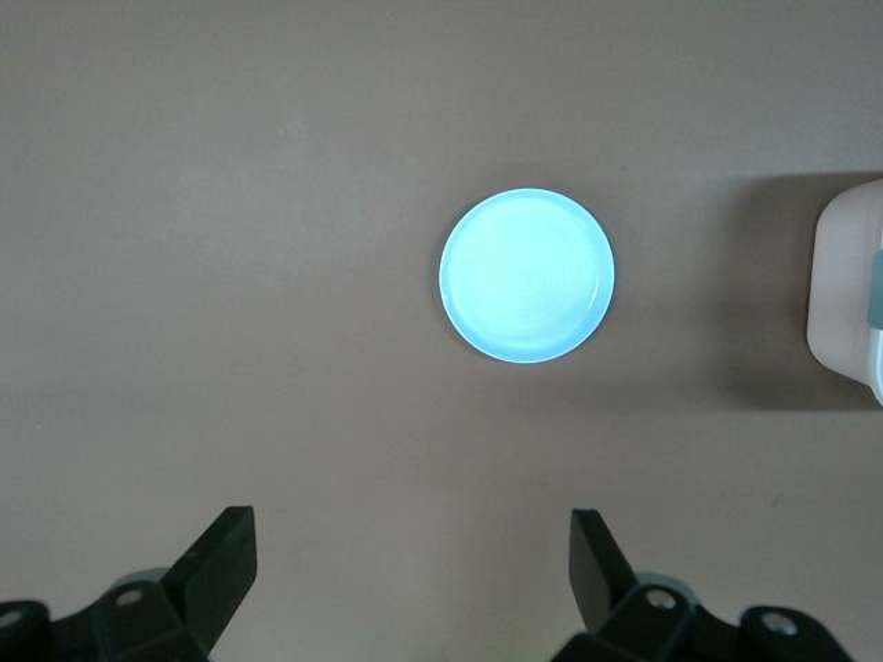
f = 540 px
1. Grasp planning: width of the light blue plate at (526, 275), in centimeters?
roughly 18.4 centimeters
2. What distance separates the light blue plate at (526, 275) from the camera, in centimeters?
roughly 58.1 centimeters
